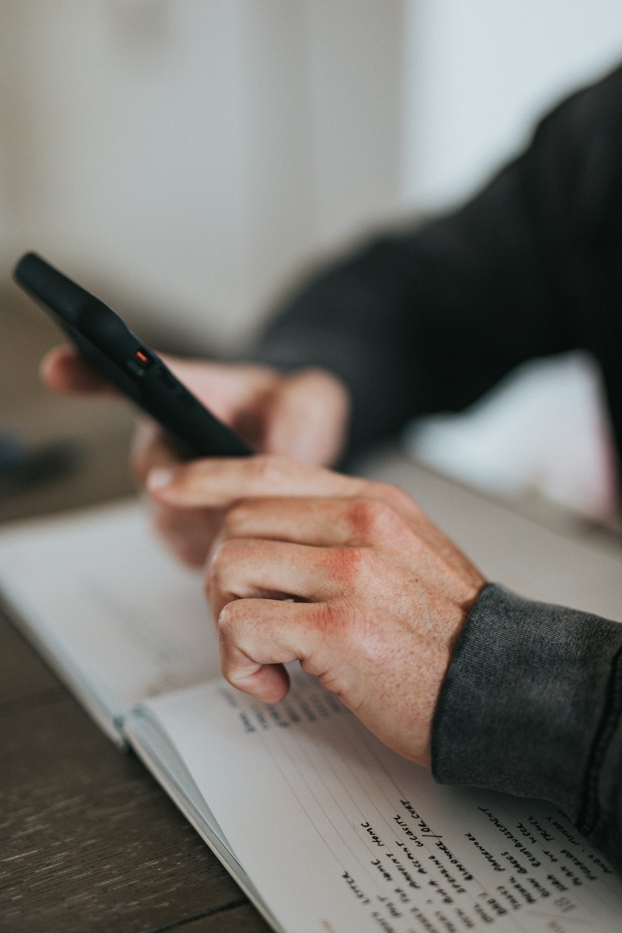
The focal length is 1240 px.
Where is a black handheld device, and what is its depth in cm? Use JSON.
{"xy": [127, 361], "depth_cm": 54.2}
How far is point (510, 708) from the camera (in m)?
0.491
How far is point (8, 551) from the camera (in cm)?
75.5
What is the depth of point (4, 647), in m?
0.662
